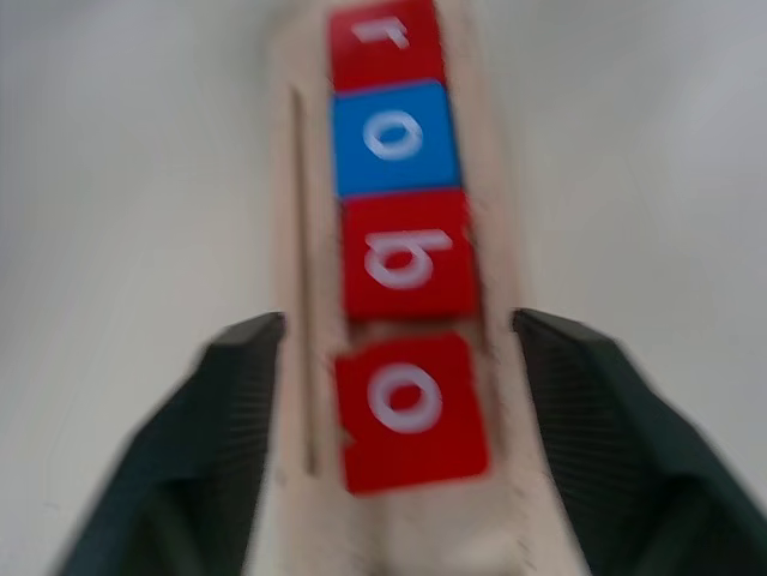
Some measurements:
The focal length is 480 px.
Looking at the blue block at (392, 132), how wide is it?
2.9 centimeters
